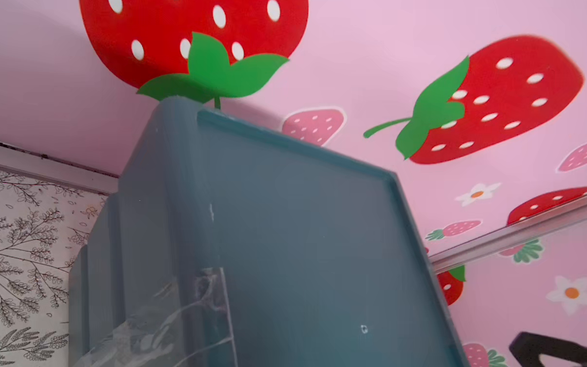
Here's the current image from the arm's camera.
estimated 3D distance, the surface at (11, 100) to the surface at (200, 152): 0.22 metres.
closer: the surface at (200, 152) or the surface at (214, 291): The surface at (214, 291).
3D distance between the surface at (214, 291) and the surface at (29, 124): 0.27 metres.
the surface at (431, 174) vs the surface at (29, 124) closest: The surface at (29, 124).
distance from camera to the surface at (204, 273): 0.12 metres.
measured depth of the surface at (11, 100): 0.25 metres.
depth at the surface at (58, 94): 0.26 metres.
